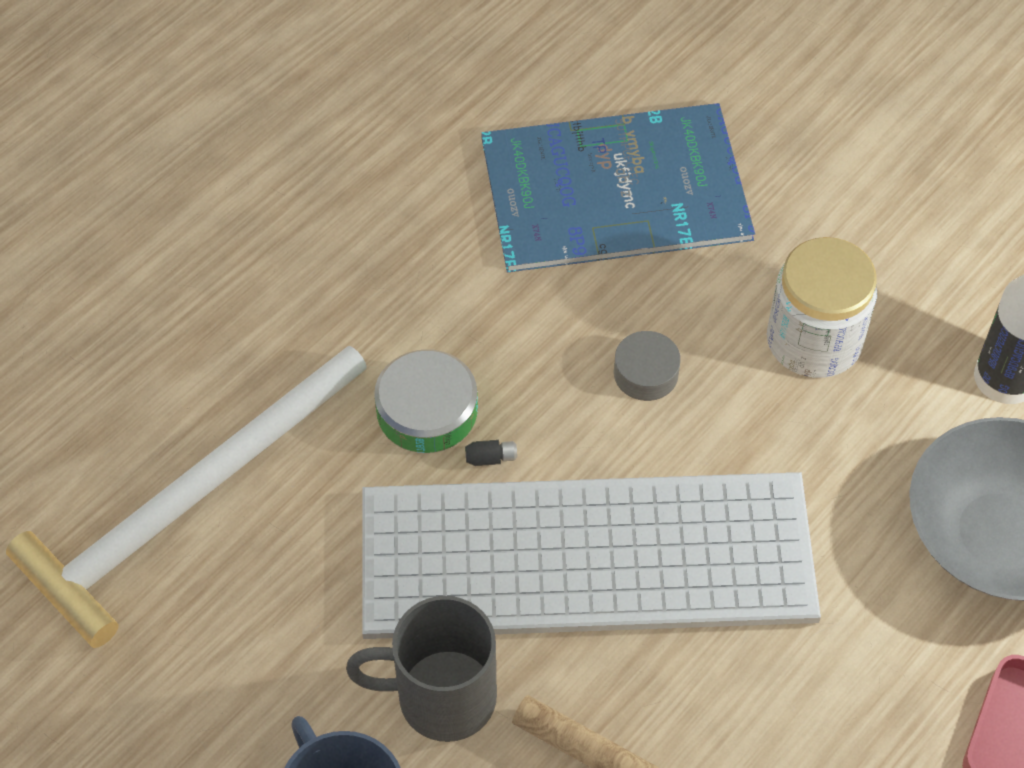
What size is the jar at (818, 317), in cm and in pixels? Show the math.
Real size: about 12.0 cm
Edges: (804, 375), (839, 239)
Size in the image = sqrt((839 - 804)^2 + (375 - 239)^2) = 140 px
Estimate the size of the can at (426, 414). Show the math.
Real size: about 8.8 cm
Edges: (426, 349), (426, 452)
Size in the image = 452 - 349 = 103 px
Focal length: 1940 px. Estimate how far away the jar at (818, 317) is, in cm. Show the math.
Distance from the camera = focal length * real size / size in the image = 1940 * 12.0 / 140 = 166.3 cm
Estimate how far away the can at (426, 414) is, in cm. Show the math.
Distance from the camera = focal length * real size / size in the image = 1940 * 8.8 / 103 = 165.7 cm
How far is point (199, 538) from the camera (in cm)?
156.5
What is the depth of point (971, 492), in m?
1.581
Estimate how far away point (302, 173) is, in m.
1.760
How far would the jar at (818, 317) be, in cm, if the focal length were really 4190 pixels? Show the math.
Distance from the camera = focal length * real size / size in the image = 4190 * 12.0 / 140 = 359.1 cm
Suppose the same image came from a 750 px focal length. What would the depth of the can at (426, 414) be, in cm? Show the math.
Distance from the camera = focal length * real size / size in the image = 750 * 8.8 / 103 = 64.1 cm
